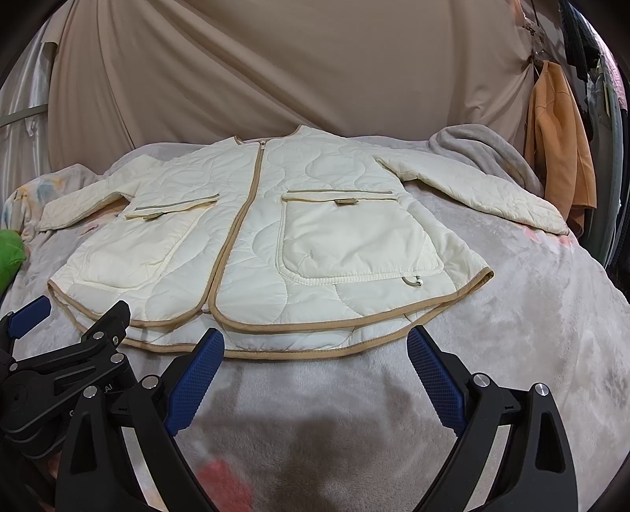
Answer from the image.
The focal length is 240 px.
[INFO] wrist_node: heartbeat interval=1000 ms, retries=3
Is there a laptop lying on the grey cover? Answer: No, there's no laptop there.
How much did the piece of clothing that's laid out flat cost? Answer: The photo can't tell me what it cost, as no price is visible.
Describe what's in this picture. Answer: A cream quilted jacket with tan trim lies spread out on a soft grey cover, with black and blue gripper fingers in front, a beige cloth behind and more clothes hanging at the right.
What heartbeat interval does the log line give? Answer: 1000 ms
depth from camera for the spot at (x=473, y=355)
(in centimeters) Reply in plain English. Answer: Maybe 16.7 cm.
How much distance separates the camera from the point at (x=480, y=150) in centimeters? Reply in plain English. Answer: The point at (x=480, y=150) sits about 46.4 cm away.
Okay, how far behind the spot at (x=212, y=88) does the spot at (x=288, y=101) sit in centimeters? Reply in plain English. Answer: Approximately 7.0 cm.
